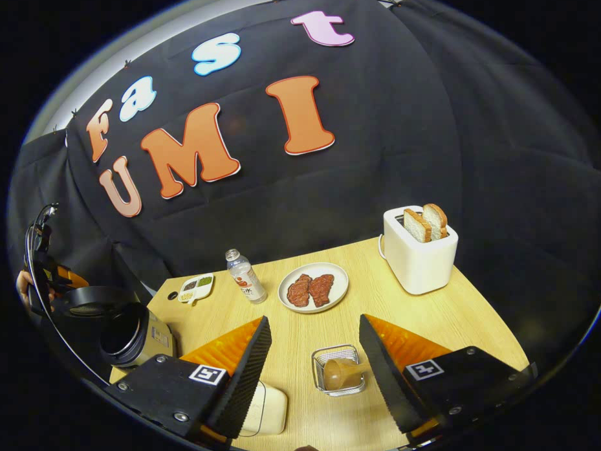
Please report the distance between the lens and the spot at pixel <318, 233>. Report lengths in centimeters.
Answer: 76.0 centimeters
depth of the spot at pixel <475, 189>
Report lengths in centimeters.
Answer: 52.5 centimeters
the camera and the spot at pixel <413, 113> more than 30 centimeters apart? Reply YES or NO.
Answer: YES
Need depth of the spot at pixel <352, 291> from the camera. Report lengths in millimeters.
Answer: 502 millimeters
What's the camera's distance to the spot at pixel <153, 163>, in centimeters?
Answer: 61.1 centimeters
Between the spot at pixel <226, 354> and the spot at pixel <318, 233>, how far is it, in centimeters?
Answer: 68.2 centimeters
